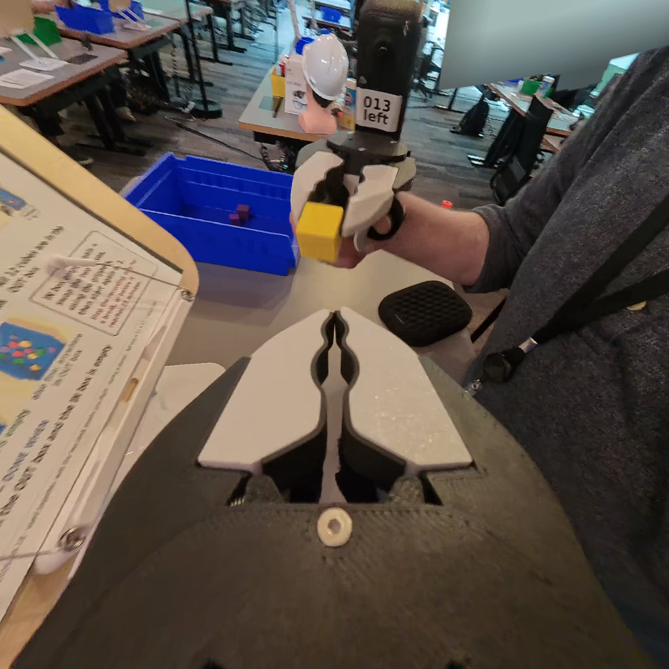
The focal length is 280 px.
- Depth of point (12,256) from the viewer?
(A) 1.0 ft
(B) 0.6 ft
(C) 0.2 ft
(D) 0.4 ft
- B
- distance from camera to point (144,128)?
(A) 9.7 ft
(B) 2.9 ft
(C) 5.3 ft
- A
- Estimate, in the real 3D scene, the distance from point (144,128) to point (12,256).
(A) 4.1 ft
(B) 12.8 ft
(C) 8.7 ft
(D) 5.9 ft
- B
- depth from camera for point (561,222)
(A) 0.6 ft
(B) 0.9 ft
- B
- Camera distance of point (462,179)?
(A) 11.2 ft
(B) 5.7 ft
(C) 2.9 ft
(D) 22.1 ft
- A
